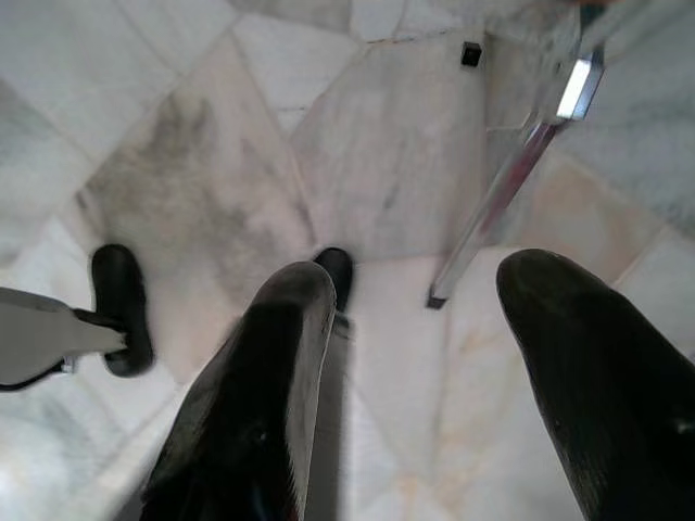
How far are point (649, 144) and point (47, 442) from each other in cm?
99.0

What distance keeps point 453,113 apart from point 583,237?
0.258 m

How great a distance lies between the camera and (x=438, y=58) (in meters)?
0.610

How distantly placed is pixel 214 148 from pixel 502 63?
42.2 cm

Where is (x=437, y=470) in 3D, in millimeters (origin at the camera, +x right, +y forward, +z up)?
(132, 657, -321)

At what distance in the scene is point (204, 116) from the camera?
625 mm

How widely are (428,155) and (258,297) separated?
57.4 centimetres

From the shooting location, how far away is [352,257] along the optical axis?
0.635 m

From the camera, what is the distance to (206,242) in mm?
636

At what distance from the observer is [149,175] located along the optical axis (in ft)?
2.072

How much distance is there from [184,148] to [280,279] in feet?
1.976

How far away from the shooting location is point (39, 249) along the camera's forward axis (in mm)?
641

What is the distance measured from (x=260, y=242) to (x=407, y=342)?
259 mm

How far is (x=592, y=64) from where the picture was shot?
0.269 metres

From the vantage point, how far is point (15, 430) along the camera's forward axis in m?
0.663

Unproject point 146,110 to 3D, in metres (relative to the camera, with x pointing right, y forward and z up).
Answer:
(-0.291, 0.626, 0.210)

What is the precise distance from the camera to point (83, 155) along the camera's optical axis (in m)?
0.632

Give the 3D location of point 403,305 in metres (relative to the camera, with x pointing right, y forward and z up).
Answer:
(0.079, 0.637, -0.071)
